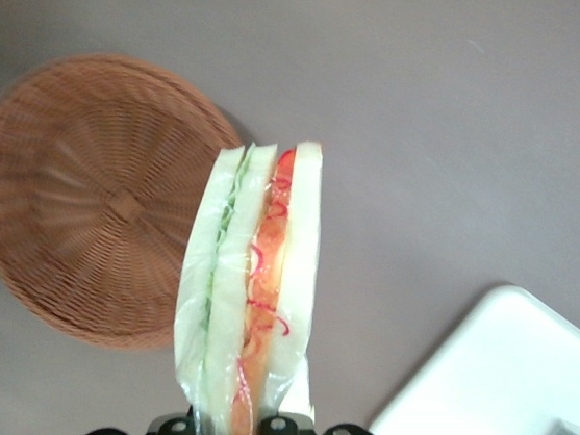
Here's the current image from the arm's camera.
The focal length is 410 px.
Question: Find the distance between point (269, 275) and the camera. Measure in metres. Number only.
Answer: 0.14

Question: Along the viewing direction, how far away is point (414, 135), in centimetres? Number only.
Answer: 42

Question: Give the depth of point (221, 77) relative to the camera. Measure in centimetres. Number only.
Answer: 42

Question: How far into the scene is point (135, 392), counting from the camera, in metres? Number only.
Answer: 0.49

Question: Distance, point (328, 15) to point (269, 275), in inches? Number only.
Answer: 14

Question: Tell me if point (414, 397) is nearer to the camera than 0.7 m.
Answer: Yes

